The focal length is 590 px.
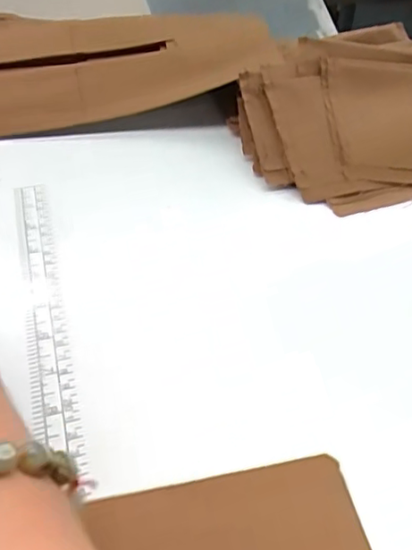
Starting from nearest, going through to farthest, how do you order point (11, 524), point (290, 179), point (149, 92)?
point (11, 524) < point (290, 179) < point (149, 92)

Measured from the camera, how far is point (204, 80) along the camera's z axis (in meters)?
0.502

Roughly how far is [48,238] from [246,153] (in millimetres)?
178

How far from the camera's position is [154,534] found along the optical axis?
0.899 ft

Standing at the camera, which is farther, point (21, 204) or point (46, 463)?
point (21, 204)

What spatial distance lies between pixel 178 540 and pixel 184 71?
14.90 inches

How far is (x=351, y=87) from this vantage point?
477 mm

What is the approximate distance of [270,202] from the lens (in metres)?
0.466

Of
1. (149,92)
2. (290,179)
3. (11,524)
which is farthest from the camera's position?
(149,92)

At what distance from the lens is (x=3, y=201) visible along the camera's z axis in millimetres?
465

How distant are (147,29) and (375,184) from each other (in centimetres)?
25.5

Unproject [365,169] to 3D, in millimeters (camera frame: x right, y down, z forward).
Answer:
(126, -83, 453)

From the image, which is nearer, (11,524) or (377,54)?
(11,524)

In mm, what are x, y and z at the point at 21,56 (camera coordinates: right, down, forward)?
(-162, -192, 511)

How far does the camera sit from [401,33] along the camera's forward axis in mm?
588

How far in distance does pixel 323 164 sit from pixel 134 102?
174mm

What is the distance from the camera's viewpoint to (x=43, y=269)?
0.511 metres

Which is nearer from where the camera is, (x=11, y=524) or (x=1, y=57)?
(x=11, y=524)

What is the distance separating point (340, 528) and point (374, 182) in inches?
10.53

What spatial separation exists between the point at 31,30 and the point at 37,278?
22.1 centimetres

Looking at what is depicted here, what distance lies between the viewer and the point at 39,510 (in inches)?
7.49

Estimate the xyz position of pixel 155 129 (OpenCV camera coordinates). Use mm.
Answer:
(-44, -129, 515)

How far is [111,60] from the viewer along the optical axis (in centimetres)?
52.2
